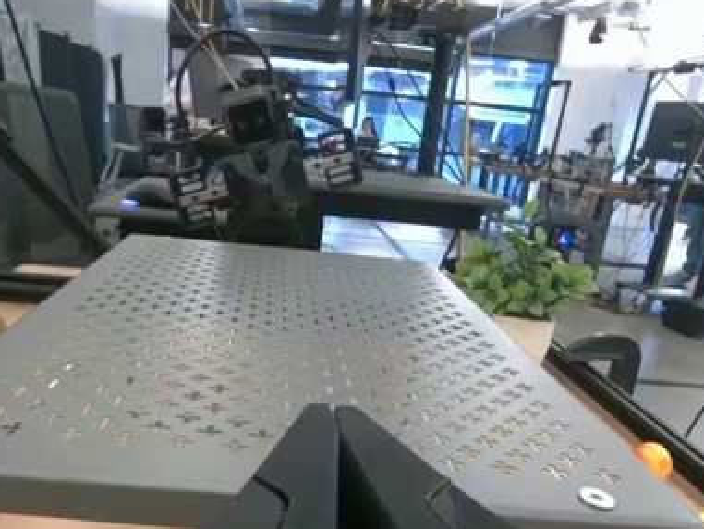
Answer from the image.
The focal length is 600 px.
how far forward along the gripper's pointing direction is the stand at column 252, row 341 relative to the finger tips
Give it in inches. Along where the gripper points, the separation between its tips and the stand at column 252, row 341 is 5.7 in.
How far must the arm move sideways so the gripper is aligned with the stand at column 252, row 341 in inches? The arm's lateral step to align the jaws with the stand at column 252, row 341 is 1.0 in left.
